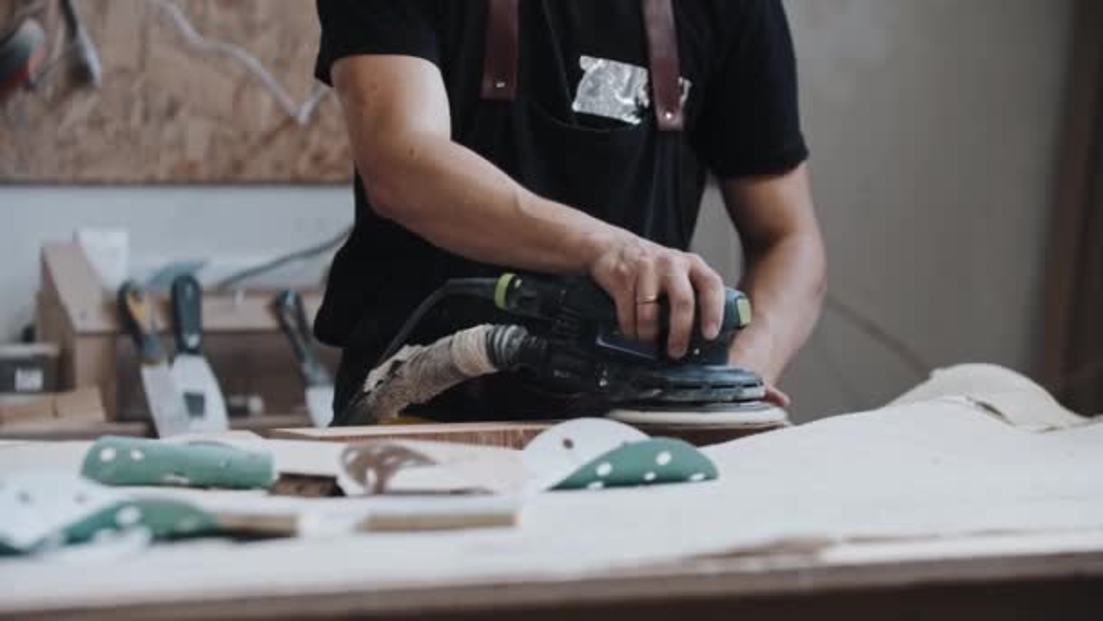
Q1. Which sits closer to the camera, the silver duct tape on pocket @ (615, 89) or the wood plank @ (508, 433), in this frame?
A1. The wood plank.

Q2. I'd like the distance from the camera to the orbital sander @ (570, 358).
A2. 1.95 meters.

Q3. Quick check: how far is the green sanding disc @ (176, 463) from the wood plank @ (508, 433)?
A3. 0.38 meters.

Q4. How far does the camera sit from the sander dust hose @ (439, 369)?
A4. 2.00 meters.

